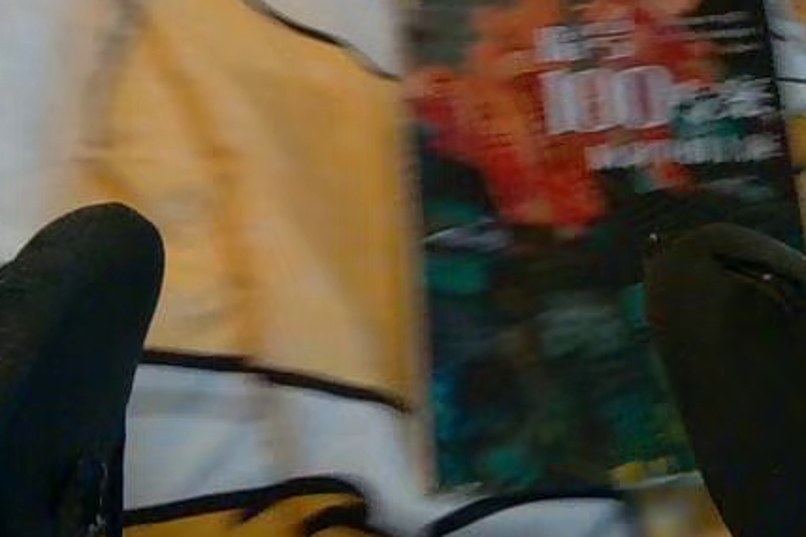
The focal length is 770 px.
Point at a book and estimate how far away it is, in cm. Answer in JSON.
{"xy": [594, 102], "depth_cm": 29.4}
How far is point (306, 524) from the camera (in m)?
0.249
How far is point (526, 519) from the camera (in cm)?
26.0
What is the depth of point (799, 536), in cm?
7.1
